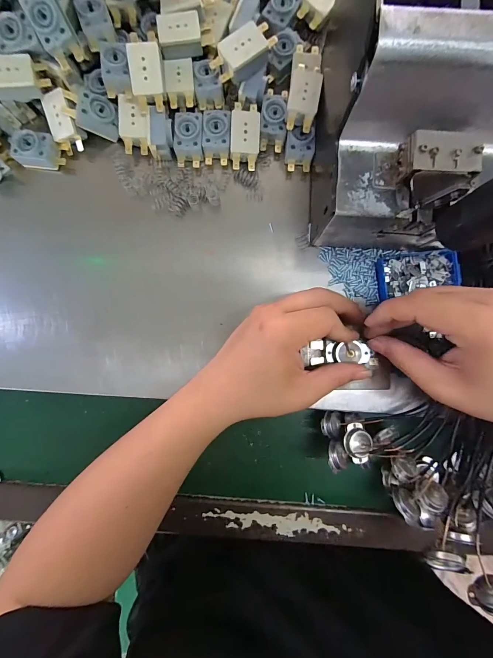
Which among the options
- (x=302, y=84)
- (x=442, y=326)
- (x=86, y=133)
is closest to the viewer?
(x=442, y=326)

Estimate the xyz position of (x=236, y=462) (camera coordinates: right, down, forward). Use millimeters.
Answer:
(-10, 139, 305)

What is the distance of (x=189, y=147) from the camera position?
0.910 feet

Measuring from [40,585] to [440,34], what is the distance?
431mm

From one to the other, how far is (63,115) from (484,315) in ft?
1.226

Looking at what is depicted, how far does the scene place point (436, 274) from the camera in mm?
280

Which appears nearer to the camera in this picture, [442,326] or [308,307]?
[442,326]

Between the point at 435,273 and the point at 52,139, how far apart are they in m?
0.390

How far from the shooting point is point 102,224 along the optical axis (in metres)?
0.349

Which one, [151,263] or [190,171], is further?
[151,263]

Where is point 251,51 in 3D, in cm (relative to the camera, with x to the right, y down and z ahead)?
(0.4, -23.7, 25.0)

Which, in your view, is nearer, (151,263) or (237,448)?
(237,448)

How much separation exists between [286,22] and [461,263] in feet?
0.926

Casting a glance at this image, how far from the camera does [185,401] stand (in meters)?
0.242

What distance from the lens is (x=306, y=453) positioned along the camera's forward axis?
0.306 metres

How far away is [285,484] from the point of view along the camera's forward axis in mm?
304

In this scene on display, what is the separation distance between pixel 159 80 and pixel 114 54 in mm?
44

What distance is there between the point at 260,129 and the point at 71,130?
0.179 meters

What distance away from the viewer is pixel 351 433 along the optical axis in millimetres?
273

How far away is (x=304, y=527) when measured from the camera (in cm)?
29.7

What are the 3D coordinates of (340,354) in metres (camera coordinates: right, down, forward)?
(0.077, 0.021, 0.242)

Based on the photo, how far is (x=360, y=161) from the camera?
211 mm

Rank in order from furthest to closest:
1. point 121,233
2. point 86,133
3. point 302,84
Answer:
point 121,233 → point 86,133 → point 302,84
